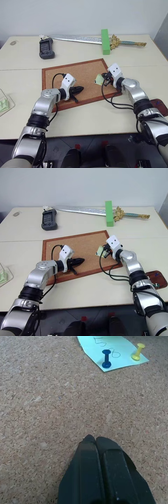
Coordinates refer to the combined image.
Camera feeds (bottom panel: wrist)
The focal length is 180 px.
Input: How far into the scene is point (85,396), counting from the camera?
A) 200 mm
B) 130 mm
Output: B
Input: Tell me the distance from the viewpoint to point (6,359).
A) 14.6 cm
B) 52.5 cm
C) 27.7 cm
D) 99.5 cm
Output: A
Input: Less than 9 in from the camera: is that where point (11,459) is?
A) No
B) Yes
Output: B
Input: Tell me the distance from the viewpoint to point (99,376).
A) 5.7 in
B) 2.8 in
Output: A
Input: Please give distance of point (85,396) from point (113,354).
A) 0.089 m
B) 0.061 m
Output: B
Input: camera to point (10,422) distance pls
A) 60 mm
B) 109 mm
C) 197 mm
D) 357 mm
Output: B
